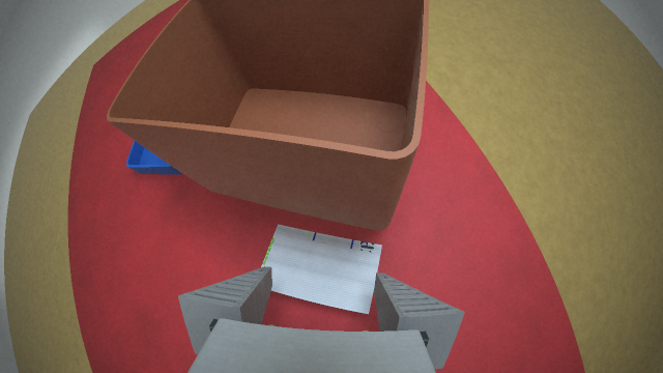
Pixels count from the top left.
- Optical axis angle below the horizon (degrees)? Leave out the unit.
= 69
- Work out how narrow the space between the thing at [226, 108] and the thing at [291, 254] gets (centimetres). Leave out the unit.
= 1.1
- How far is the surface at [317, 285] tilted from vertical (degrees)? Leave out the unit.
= 72
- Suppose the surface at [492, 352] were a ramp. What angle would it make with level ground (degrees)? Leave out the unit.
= 0
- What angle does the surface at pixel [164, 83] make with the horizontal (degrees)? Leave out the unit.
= 90
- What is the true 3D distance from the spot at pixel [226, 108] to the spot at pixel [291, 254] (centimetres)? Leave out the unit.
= 15.9
